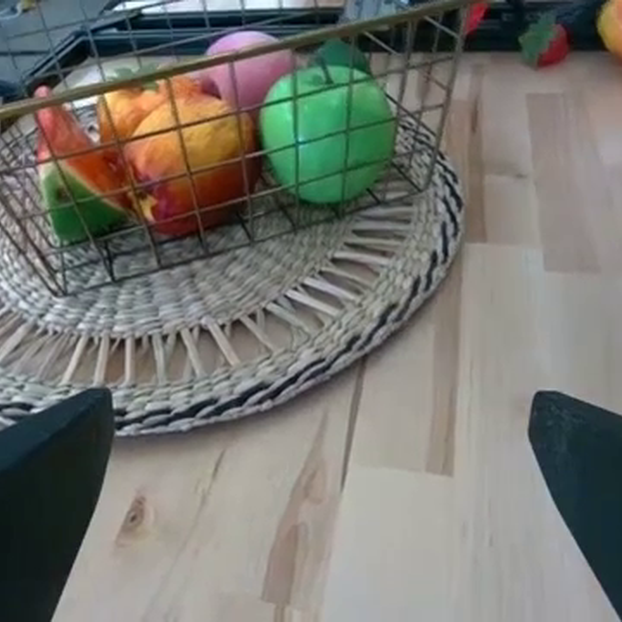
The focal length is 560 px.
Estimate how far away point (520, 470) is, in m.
0.236
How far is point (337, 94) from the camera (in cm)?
31.6
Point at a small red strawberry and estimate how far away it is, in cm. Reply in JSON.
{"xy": [543, 42], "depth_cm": 46.7}
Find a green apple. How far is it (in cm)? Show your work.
Location: (329, 121)
Opposite edges: (310, 67), (346, 199)
Span in pixels = sqrt((346 - 310)^2 + (199 - 67)^2) = 137 px
True span: about 8.0 cm
Distance from the camera = focal length * true span / span in pixels = 560 * 8.0 / 137 = 32.7 cm
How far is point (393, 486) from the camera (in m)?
0.237
